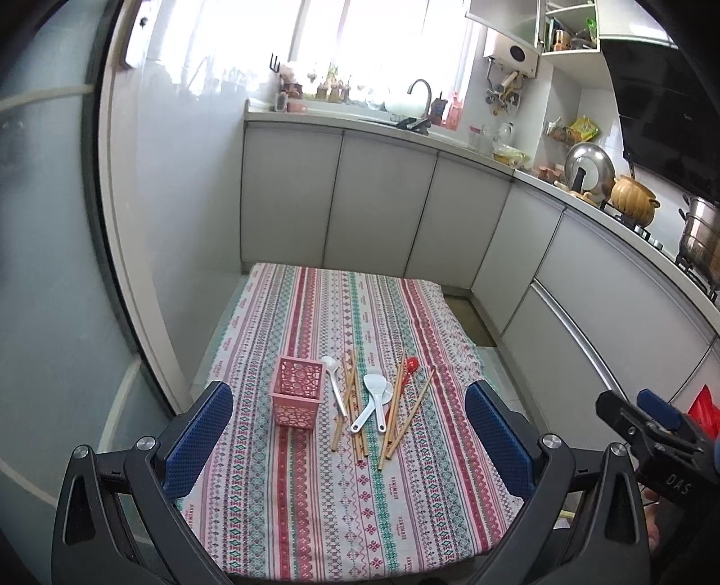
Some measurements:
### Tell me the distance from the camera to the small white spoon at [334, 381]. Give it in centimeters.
52.4 centimeters.

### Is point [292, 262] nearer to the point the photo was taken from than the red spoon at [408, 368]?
No.

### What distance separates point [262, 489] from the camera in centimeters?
33.1 centimeters.

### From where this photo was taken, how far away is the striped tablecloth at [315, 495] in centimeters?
34.2 centimeters.

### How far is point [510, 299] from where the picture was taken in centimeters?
109.2 centimeters.

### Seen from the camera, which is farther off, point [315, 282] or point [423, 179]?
Point [423, 179].

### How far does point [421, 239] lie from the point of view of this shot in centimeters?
125.6 centimeters.

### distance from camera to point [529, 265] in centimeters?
97.8 centimeters.

